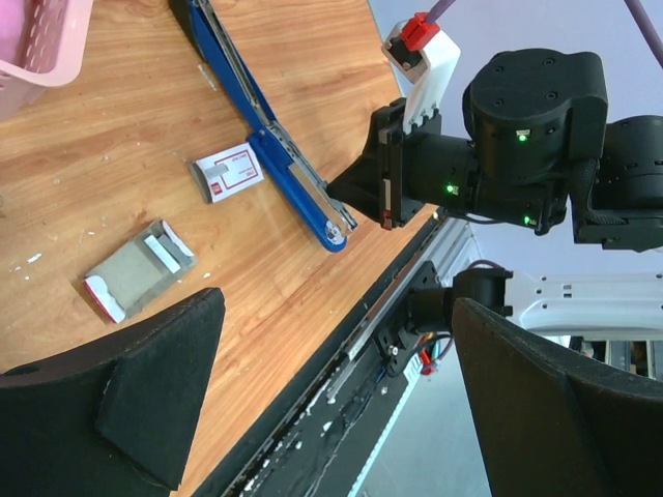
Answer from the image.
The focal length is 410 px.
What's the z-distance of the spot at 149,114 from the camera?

Roughly 332 millimeters from the viewpoint.

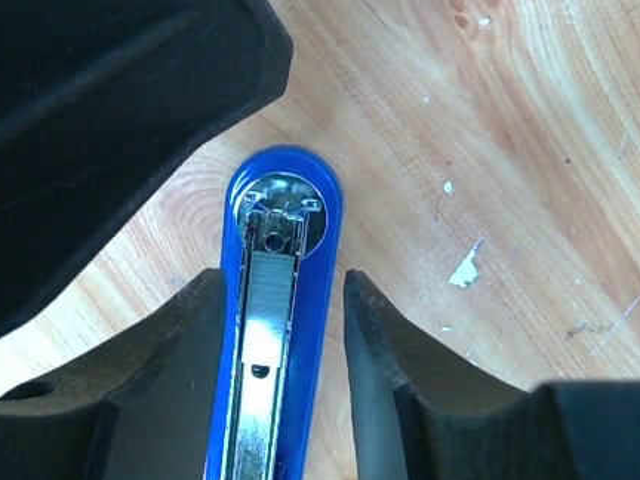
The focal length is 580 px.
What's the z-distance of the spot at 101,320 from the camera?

Roughly 197 millimeters from the viewpoint.

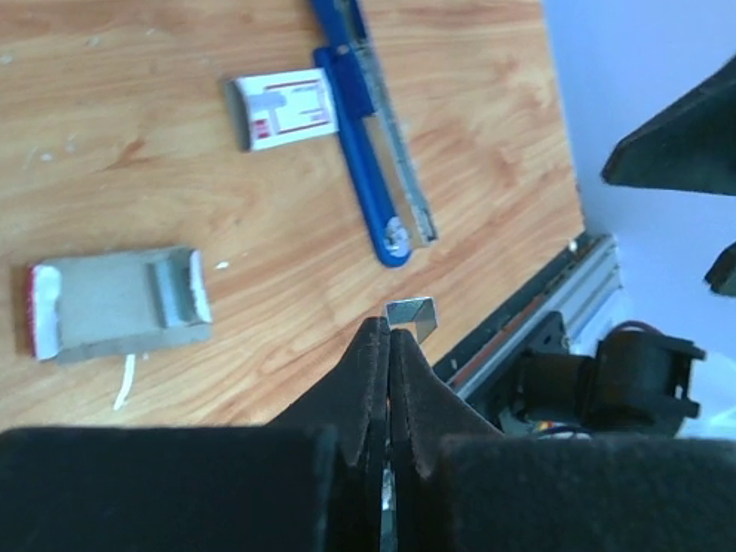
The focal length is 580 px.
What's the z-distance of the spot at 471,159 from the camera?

Roughly 496 millimeters from the viewpoint.

